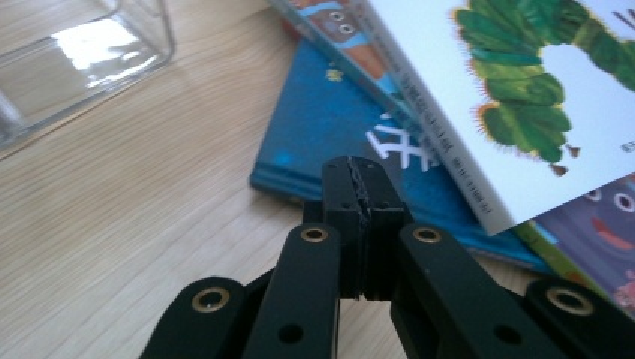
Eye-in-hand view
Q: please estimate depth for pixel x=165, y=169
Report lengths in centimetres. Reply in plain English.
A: 14.6 centimeters.
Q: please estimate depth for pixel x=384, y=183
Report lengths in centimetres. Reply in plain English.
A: 9.0 centimeters.
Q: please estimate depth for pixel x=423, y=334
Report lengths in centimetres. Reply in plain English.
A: 6.7 centimeters.
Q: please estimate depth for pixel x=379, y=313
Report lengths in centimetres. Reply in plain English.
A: 13.3 centimeters.
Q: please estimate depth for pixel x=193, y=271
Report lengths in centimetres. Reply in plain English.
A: 12.9 centimeters.
